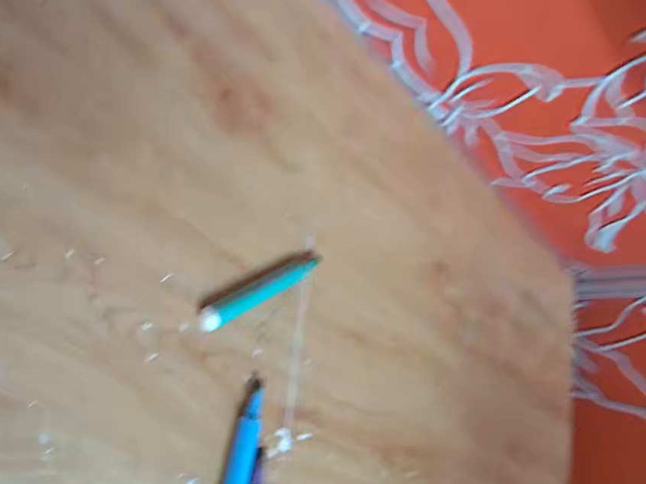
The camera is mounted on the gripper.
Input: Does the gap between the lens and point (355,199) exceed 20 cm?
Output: Yep
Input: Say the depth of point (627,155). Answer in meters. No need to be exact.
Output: 0.66 m
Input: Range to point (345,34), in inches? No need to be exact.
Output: 20 in
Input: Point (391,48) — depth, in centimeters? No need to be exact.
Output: 57 cm
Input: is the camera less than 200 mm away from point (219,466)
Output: Nope
